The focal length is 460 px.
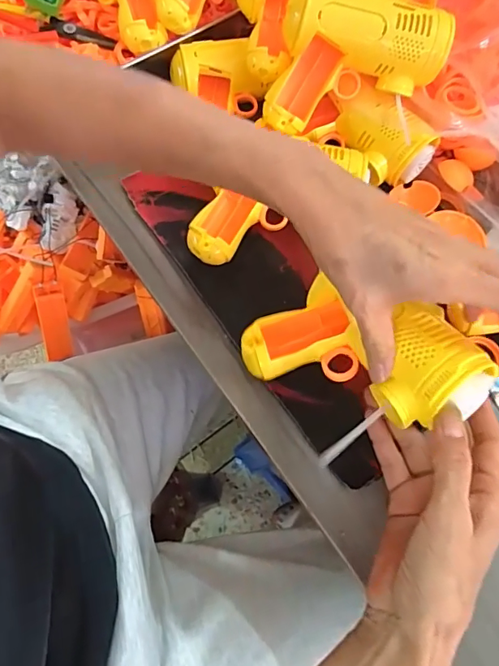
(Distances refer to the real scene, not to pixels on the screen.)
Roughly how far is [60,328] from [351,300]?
0.437m

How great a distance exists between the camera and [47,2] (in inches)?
15.28

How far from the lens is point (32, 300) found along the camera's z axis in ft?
1.831

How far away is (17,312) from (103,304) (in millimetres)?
103

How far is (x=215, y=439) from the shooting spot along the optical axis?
103.4cm

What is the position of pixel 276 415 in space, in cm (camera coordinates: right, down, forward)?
(2.0, 6.0, 35.5)

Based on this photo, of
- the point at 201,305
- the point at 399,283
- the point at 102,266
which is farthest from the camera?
the point at 102,266

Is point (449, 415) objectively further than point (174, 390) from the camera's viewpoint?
No

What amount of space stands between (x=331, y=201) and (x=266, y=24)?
262 millimetres

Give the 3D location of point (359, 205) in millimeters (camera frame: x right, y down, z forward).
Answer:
(59, -69, 240)

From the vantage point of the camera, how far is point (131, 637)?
0.372 m

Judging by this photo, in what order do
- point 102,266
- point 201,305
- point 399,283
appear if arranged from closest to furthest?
1. point 399,283
2. point 201,305
3. point 102,266

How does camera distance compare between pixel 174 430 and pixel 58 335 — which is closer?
pixel 174 430

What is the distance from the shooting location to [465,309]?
30.8cm

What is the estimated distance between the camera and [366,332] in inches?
10.81

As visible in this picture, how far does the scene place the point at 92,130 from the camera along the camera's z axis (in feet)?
0.834

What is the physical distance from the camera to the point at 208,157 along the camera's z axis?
0.242m

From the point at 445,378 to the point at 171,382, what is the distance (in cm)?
32.9

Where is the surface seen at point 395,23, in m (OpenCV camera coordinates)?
(0.113, -0.240, 0.332)

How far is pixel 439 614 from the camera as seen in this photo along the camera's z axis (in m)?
0.244

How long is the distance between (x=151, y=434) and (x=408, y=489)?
28.4cm

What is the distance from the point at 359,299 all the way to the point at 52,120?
0.204 metres

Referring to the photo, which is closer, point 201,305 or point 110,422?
point 201,305
